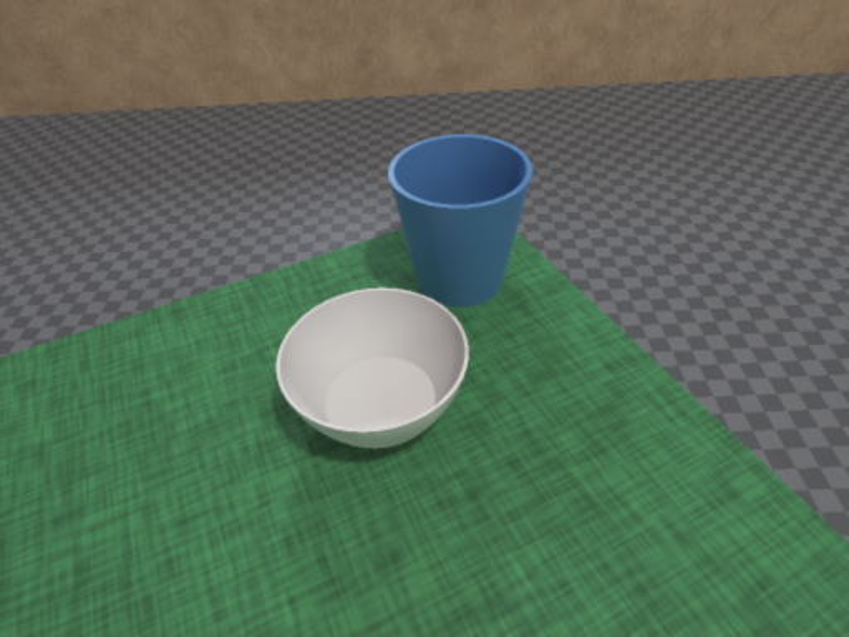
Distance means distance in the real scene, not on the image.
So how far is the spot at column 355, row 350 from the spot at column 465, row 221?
9 centimeters
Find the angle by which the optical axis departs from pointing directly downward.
46 degrees
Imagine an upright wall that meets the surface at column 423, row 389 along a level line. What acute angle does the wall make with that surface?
89 degrees
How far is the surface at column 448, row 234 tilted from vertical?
9 degrees
